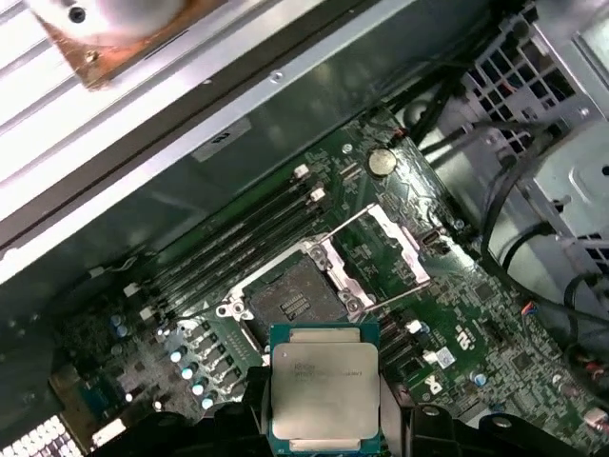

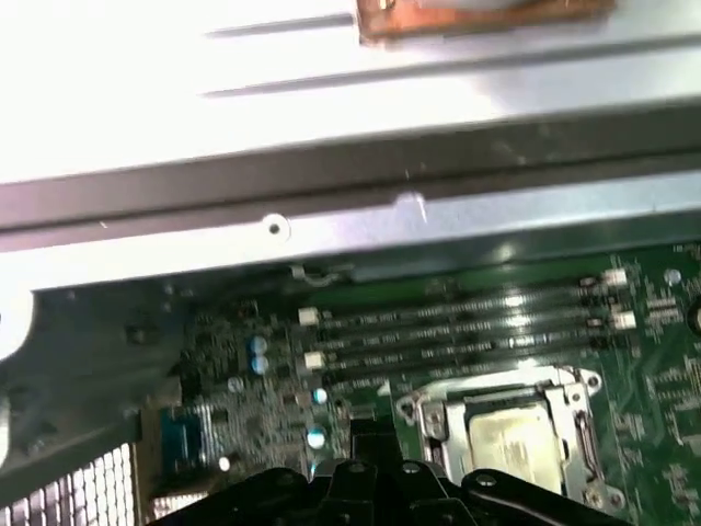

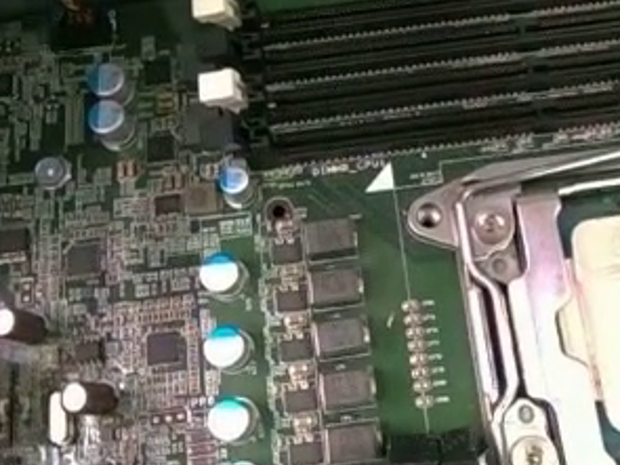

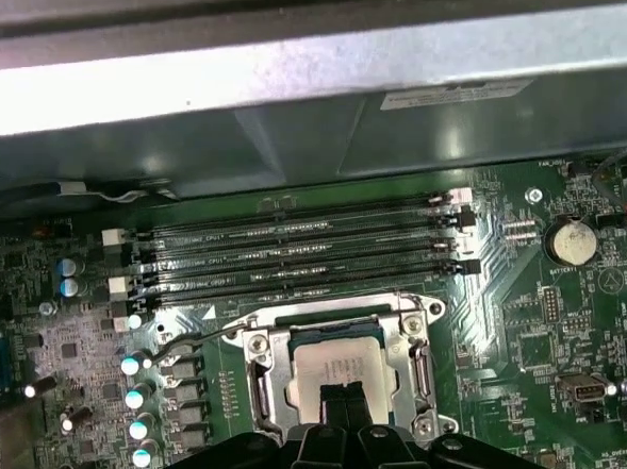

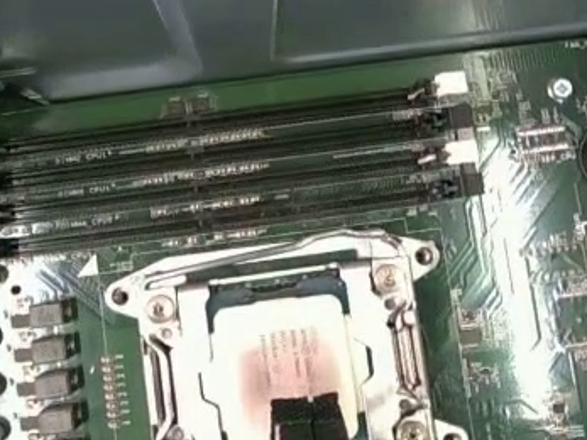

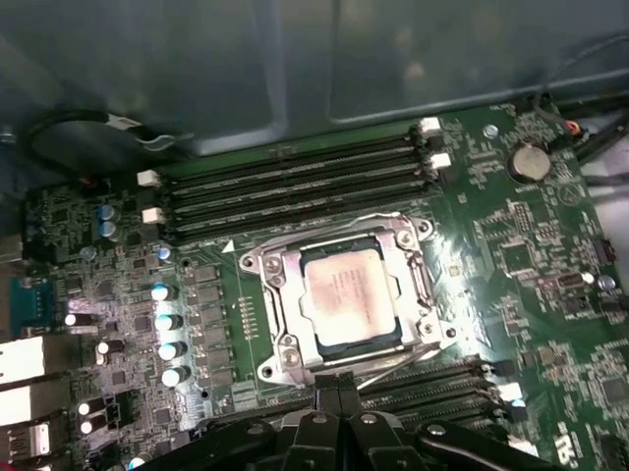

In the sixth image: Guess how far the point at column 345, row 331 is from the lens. Around 18.9 cm
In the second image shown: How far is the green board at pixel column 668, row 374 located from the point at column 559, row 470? Around 7.6 cm
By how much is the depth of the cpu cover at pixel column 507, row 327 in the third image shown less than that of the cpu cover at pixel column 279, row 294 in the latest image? 2.7 cm
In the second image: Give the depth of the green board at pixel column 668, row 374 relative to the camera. Around 21.6 cm
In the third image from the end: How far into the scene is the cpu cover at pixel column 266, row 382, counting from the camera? Around 18.6 cm
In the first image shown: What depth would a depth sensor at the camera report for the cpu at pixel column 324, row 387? Around 14.9 cm
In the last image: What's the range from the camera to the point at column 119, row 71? Around 14.4 cm
